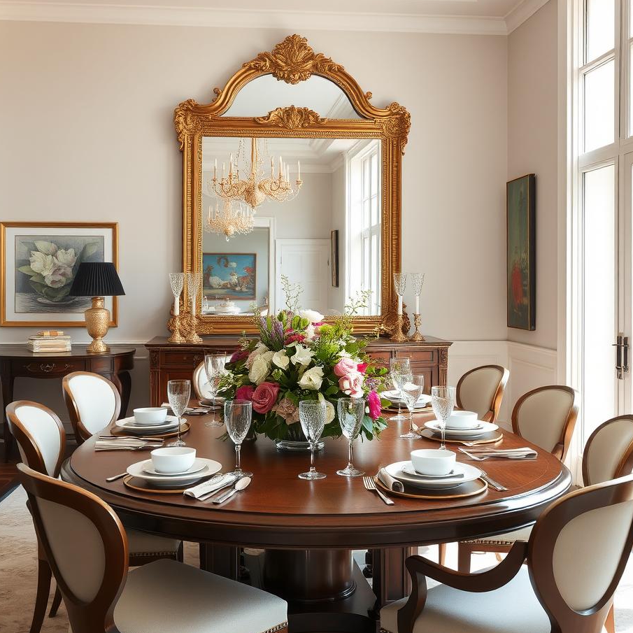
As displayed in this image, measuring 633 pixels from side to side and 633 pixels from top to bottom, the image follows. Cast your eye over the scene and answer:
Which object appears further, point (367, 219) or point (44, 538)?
point (367, 219)

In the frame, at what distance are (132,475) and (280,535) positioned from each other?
0.54 meters

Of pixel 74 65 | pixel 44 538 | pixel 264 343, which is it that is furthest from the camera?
pixel 74 65

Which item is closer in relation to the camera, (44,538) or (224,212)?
(44,538)

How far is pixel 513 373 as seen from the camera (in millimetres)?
5385

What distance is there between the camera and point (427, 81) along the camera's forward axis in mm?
5397

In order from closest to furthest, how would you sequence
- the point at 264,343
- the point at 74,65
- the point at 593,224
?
1. the point at 264,343
2. the point at 593,224
3. the point at 74,65

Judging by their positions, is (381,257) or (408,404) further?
(381,257)

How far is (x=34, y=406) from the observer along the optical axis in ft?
8.22

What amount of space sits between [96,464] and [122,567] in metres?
0.64

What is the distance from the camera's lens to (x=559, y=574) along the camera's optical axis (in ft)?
5.04

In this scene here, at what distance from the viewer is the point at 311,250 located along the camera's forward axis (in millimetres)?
5228

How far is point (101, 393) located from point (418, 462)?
1783 millimetres

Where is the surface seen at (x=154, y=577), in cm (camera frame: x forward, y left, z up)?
(192, 45, -73)

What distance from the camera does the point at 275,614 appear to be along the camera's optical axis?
181 cm

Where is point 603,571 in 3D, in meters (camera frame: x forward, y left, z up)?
(1.59, -0.66, -0.58)

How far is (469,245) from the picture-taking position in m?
5.49

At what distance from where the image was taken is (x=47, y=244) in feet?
16.9

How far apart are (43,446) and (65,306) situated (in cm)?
295

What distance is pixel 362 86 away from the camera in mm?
5330

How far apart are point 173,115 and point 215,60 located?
0.53 m

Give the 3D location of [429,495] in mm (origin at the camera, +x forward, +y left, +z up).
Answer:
(1786, -291, -463)

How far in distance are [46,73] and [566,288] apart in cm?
407
